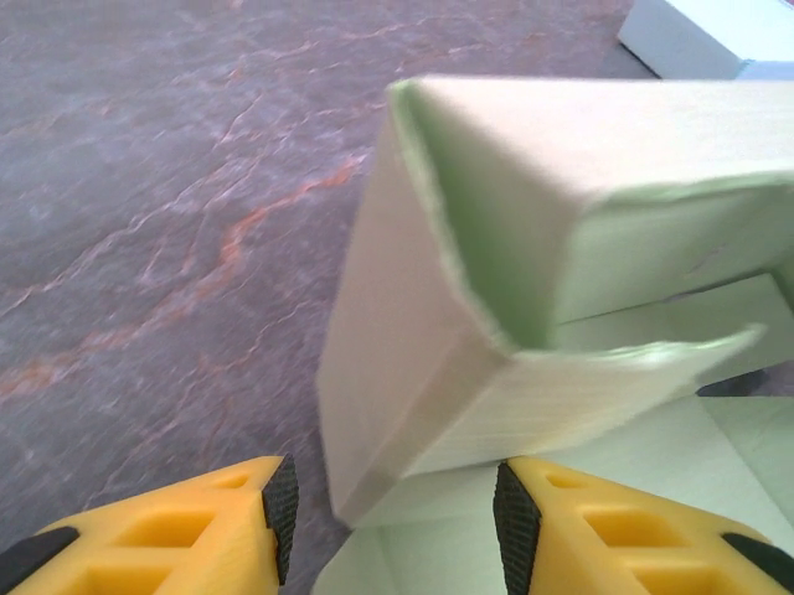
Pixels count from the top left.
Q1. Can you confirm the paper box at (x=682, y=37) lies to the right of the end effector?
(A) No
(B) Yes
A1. B

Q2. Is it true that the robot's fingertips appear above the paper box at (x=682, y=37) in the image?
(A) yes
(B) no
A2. B

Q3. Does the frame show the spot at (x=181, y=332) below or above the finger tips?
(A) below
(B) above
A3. B

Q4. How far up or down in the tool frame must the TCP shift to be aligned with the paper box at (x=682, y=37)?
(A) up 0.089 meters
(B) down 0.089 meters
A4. A

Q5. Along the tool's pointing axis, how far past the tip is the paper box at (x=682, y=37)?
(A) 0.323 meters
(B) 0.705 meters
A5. A

